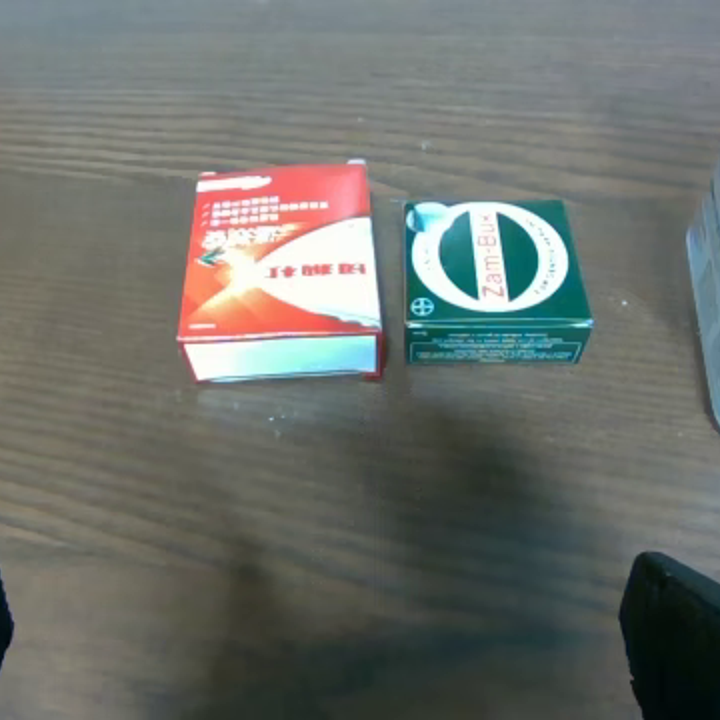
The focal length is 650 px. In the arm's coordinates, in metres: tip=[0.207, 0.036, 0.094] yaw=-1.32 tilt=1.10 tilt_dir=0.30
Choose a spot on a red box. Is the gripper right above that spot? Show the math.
Red box: pixel (283, 319)
Going straight down, the gripper lands at: (325, 708)
Offset right in the image ≈ -0.012 m
Offset up in the image ≈ 0.118 m
Image right, in the arm's axes = (cos(yaw), sin(yaw)) = (cos(-1.32), sin(-1.32)) = (0.248, -0.969)
Image up, in the arm's axes = (-sin(yaw), cos(yaw)) = (0.969, 0.248)
Move = offset right · image right + offset up · image up = -0.012 · (0.248, -0.969) + 0.118 · (0.969, 0.248) = (0.111, 0.041) m
Goal = tip + move = (0.207, 0.036) + (0.111, 0.041) = (0.318, 0.077) m
Length of the move = √(0.111² + 0.041²) = 0.118 m
Lined up (within 0.02 m)? 0.118 ≥ 0.02, so no
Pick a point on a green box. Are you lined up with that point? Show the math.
Green box: pixel (497, 297)
Going straight down, the gripper lands at: (325, 708)
Offset right in the image ≈ 0.063 m
Offset up in the image ≈ 0.124 m
Image right, in the arm's axes = (cos(yaw), sin(yaw)) = (cos(-1.32), sin(-1.32)) = (0.248, -0.969)
Image up, in the arm's axes = (-sin(yaw), cos(yaw)) = (0.969, 0.248)
Move = offset right · image right + offset up · image up = 0.063 · (0.248, -0.969) + 0.124 · (0.969, 0.248) = (0.136, -0.030) m
Goal = tip + move = (0.207, 0.036) + (0.136, -0.030) = (0.343, 0.006) m
Length of the move = √(0.136² + (-0.030)²) = 0.139 m
Lined up (within 0.02 m)? 0.139 ≥ 0.02, so no
